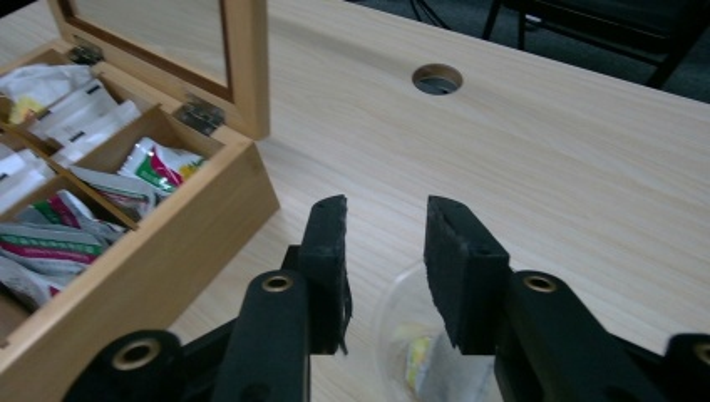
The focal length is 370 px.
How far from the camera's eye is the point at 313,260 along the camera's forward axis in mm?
74

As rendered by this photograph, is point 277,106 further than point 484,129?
Yes

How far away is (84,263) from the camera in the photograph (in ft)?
0.64

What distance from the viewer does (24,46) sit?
17.17 inches

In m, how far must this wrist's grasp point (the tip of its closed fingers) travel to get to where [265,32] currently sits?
0.14

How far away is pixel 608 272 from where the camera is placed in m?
0.24

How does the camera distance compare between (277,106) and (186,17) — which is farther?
(186,17)

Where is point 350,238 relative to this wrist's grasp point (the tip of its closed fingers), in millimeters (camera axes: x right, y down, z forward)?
(-11, 21, 152)

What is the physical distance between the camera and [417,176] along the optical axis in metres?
0.29

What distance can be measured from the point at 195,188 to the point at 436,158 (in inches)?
7.44

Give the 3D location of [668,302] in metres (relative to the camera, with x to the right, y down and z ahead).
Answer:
(0.197, 0.064, 0.226)

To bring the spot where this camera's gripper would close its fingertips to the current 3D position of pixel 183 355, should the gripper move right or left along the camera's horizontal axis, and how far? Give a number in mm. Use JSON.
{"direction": "left", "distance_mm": 38}

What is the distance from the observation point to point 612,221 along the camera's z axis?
0.26m

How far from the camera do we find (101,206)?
0.705ft

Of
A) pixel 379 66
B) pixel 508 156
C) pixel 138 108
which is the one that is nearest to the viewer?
pixel 138 108

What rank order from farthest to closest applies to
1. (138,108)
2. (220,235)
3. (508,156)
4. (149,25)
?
(149,25), (508,156), (138,108), (220,235)

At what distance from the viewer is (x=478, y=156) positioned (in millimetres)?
302

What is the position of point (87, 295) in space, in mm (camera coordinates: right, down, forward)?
(-127, 45, 172)

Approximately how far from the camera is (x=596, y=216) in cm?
26.4

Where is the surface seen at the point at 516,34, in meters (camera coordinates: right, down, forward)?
(0.649, -0.664, 1.445)

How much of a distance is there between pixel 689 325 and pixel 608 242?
0.06 m

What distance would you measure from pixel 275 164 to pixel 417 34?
230mm

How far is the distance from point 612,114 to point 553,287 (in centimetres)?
33.2

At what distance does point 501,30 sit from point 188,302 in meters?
1.60

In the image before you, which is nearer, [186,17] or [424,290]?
[424,290]

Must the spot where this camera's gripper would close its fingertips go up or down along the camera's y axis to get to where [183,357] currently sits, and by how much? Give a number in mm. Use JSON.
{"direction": "down", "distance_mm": 20}

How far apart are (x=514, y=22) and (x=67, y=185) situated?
66.53 inches
